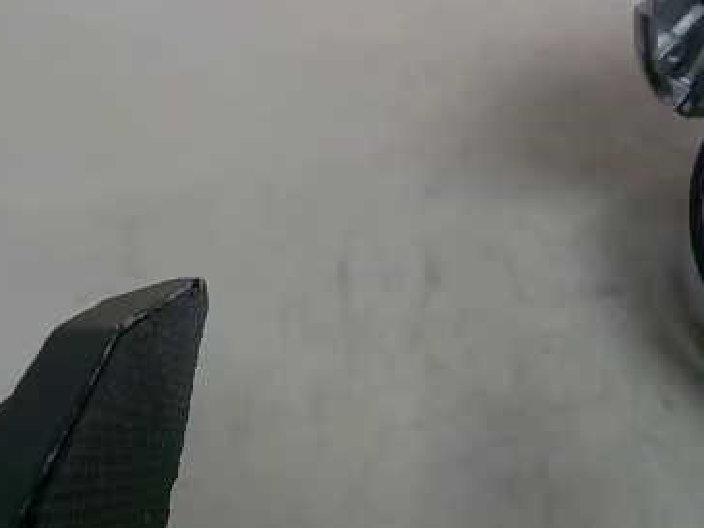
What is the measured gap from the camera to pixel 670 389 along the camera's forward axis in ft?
0.525

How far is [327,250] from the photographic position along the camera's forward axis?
188 millimetres

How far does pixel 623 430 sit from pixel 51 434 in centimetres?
12.2

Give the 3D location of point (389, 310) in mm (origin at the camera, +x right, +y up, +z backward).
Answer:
(9, -11, -177)

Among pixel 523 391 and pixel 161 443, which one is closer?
pixel 161 443

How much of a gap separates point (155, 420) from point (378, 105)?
5.92 inches

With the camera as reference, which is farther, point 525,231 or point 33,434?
point 525,231

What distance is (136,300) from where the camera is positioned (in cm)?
9.0

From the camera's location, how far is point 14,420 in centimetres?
6.7

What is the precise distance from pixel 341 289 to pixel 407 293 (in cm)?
1.5

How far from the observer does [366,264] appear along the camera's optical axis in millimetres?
185

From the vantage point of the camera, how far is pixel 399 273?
18.3 cm

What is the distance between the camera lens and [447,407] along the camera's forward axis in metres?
0.161

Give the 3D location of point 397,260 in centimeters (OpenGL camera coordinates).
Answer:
(1.1, 0.1, -18.5)

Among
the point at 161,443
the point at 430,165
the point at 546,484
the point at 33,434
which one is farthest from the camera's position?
the point at 430,165

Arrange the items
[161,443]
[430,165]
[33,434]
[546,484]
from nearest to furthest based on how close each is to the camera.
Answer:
[33,434], [161,443], [546,484], [430,165]

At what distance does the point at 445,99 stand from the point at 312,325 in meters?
0.083

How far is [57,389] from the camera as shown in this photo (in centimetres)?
7.0

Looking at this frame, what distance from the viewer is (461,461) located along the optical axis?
15.3 centimetres

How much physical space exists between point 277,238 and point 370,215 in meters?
0.024

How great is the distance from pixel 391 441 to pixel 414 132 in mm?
91

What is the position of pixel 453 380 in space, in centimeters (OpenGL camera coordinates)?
(2.2, -2.5, -16.5)

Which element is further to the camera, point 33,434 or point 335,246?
point 335,246
